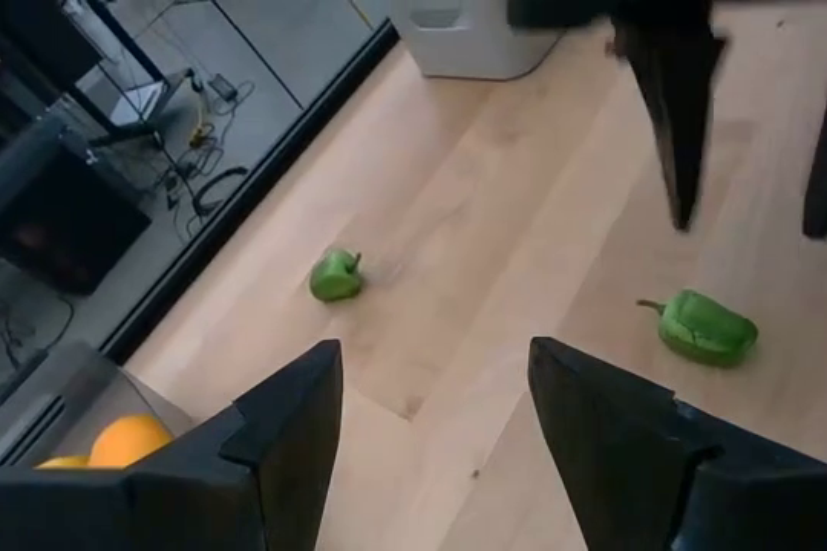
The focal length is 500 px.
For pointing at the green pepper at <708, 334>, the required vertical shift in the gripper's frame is down.
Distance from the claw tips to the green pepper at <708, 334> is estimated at 166 mm.
